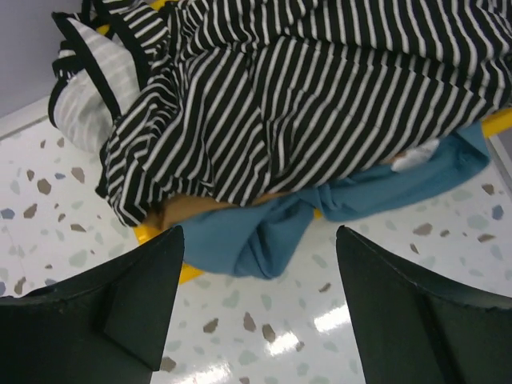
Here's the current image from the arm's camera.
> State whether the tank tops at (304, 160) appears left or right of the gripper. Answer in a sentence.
Relative to my fingers, the tank tops at (304, 160) is on my right.
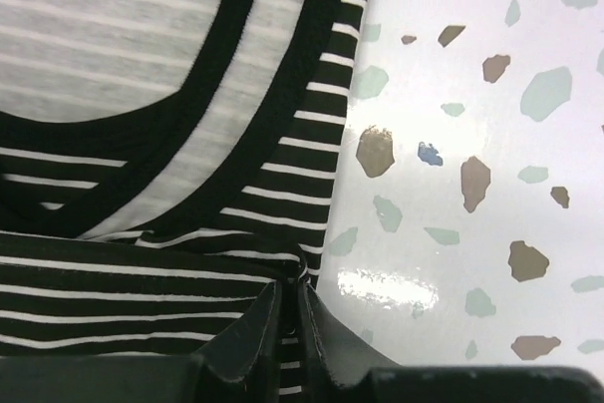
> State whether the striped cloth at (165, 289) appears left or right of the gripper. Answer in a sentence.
Relative to my fingers, the striped cloth at (165, 289) is on my left.
